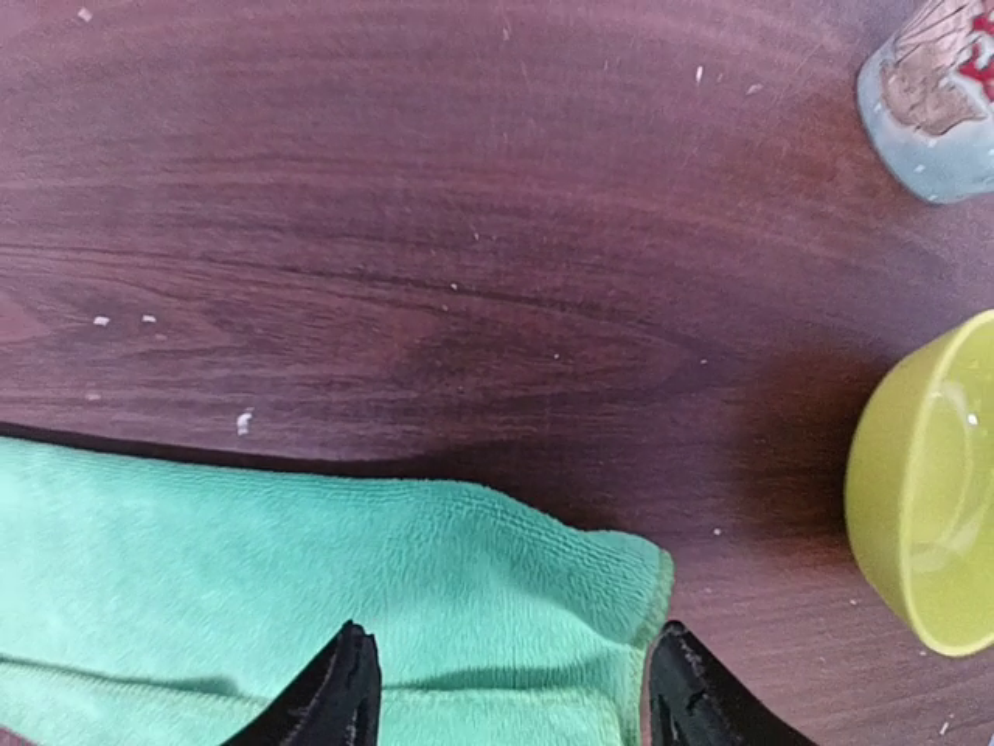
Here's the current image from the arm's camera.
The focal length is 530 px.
the lime-green bowl at column 920, row 431 L-R distance from jaws (meters; count right as positive) ... 0.107
jaw tip to the green towel at column 171, row 591 distance (meters) ... 0.117
end effector to the lime-green bowl at column 920, row 431 axial (meters) ... 0.030
